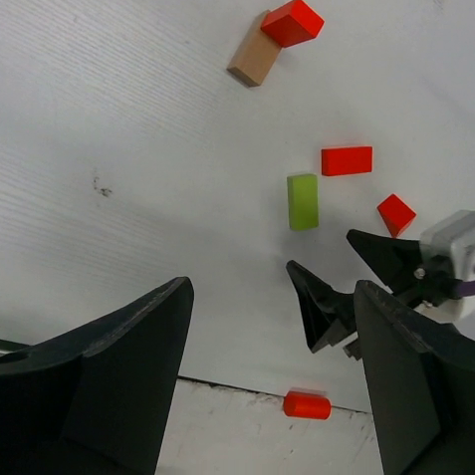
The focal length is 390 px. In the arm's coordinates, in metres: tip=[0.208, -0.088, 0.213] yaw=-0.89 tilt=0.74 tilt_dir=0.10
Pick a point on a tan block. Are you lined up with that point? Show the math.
Tan block: at (255, 57)
Where the gripper would land if it went straight down: (173, 201)
Error right in the image ≈ 0.065 m
Error up in the image ≈ 0.110 m
Image right, in the arm's axes = (cos(yaw), sin(yaw)) = (cos(-0.89), sin(-0.89)) = (0.629, -0.777)
Image up, in the arm's axes = (-sin(yaw), cos(yaw)) = (0.777, 0.629)
Move = error right * image right + error up * image up = 0.065 * (0.629, -0.777) + 0.110 * (0.777, 0.629) = (0.126, 0.019) m
Target = tip + move = (0.208, -0.088) + (0.126, 0.019) = (0.334, -0.069) m
Distance to move = sqrt(0.126^2 + 0.019^2) = 0.127 m
Lined up (within 0.02 m)? 0.127 >= 0.02, so no
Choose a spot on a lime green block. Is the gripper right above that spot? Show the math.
Lime green block: at (302, 185)
Where the gripper would land if it went straight down: (173, 201)
Error right in the image ≈ 0.114 m
Error up in the image ≈ 0.007 m
Image right, in the arm's axes = (cos(yaw), sin(yaw)) = (cos(-0.89), sin(-0.89)) = (0.629, -0.777)
Image up, in the arm's axes = (-sin(yaw), cos(yaw)) = (0.777, 0.629)
Move = error right * image right + error up * image up = 0.114 * (0.629, -0.777) + 0.007 * (0.777, 0.629) = (0.077, -0.084) m
Target = tip + move = (0.208, -0.088) + (0.077, -0.084) = (0.285, -0.172) m
Distance to move = sqrt(0.077^2 + (-0.084)^2) = 0.114 m
Lined up (within 0.02 m)? 0.114 >= 0.02, so no
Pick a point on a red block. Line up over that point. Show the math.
Red block: at (396, 215)
Where the gripper would land if it went straight down: (173, 201)
Error right in the image ≈ 0.224 m
Error up in the image ≈ -0.031 m
Image right, in the arm's axes = (cos(yaw), sin(yaw)) = (cos(-0.89), sin(-0.89)) = (0.629, -0.777)
Image up, in the arm's axes = (-sin(yaw), cos(yaw)) = (0.777, 0.629)
Move = error right * image right + error up * image up = 0.224 * (0.629, -0.777) + (-0.031) * (0.777, 0.629) = (0.117, -0.194) m
Target = tip + move = (0.208, -0.088) + (0.117, -0.194) = (0.325, -0.282) m
Distance to move = sqrt(0.117^2 + (-0.194)^2) = 0.227 m
Already lined up (within 0.02 m)? 0.227 >= 0.02, so no
